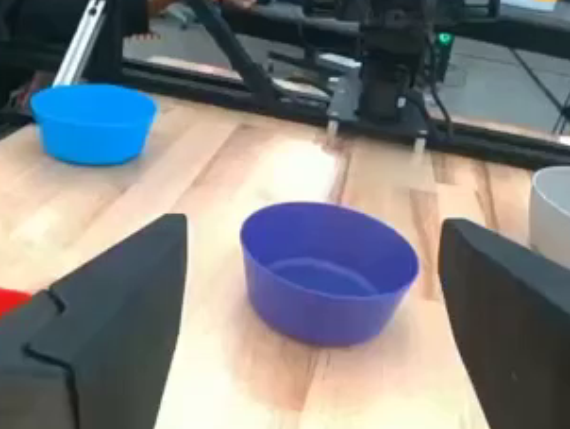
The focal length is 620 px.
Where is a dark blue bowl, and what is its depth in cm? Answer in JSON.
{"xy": [331, 261], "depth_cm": 45.8}
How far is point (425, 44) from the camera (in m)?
0.72
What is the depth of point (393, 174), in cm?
65.8
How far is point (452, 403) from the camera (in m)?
0.35
